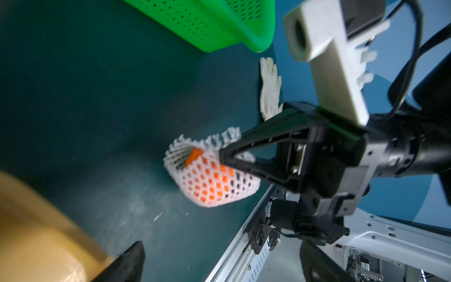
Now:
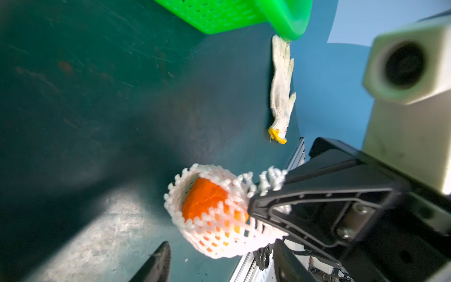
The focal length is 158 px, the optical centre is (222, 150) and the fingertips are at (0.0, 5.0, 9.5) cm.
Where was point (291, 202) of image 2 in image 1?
[247, 150]
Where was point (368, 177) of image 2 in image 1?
[298, 121]
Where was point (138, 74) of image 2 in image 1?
[159, 74]
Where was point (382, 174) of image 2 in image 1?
[309, 116]
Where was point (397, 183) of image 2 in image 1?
[317, 121]
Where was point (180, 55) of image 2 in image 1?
[187, 65]
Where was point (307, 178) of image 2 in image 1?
[257, 130]
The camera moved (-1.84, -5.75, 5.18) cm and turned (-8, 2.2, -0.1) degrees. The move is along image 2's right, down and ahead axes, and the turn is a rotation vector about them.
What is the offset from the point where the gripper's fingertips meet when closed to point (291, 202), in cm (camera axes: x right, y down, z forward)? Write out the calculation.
In image 1: (247, 150)
Lens distortion: small
With the camera's turn undone = (247, 150) rotated by (8, -2.2, 0.1) degrees = (241, 128)
Parallax in y = 128 - 202 = -74 px
Pixels from centre = 128 - 150 = -22 px
Depth = (focal length * move down - pixels from centre * move ahead) / parallax = (158 * (-5.75) - (-22) * 5.18) / (-74) = (-908.5 - (-113.96)) / (-74) = -794.54 / (-74) = 10.7 cm
Right of the camera: about 4.7 cm
Down from the camera: about 3.3 cm
Offset = (right, down, depth) - fingertips = (4.7, 3.3, 10.7) - (0.0, 5.0, 9.5) = (4.7, -1.7, 1.2) cm
Between the fingers? no
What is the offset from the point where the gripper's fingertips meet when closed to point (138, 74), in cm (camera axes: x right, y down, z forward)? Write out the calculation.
In image 1: (159, 74)
Lens distortion: small, but non-square pixels can throw off triangulation
Depth by eye: about 12.3 cm
Right of the camera: about -6.6 cm
Down from the camera: about -5.5 cm
Offset = (right, down, depth) - fingertips = (-6.6, -5.5, 12.3) - (0.0, 5.0, 9.5) = (-6.6, -10.5, 2.8) cm
Between the fingers? no
